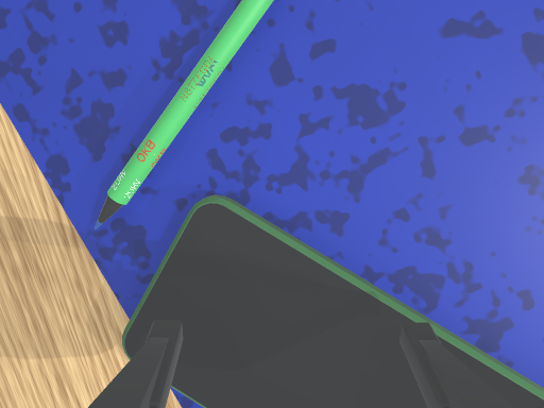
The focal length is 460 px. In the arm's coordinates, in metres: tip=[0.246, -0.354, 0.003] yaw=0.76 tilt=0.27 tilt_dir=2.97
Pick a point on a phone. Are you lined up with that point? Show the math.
Phone: pixel (288, 323)
Where the gripper would land: (298, 304)
Error right in the picture ≈ -0.003 m
Error up in the picture ≈ -0.006 m
Picture right, in the arm's axes = (cos(yaw), sin(yaw)) = (cos(0.76), sin(0.76)) = (0.725, 0.689)
Picture up, in the arm's axes = (-sin(yaw), cos(yaw)) = (-0.689, 0.725)
Move = error right × picture right + error up × picture up = -0.003 × (0.725, 0.689) + (-0.006) × (-0.689, 0.725) = (0.002, -0.006) m
New position = tip + move = (0.246, -0.354) + (0.002, -0.006) = (0.248, -0.360) m
Distance to move = √(0.002² + (-0.006)²) = 0.006 m
Lined up (within 0.02 m)? 0.006 < 0.02, so yes
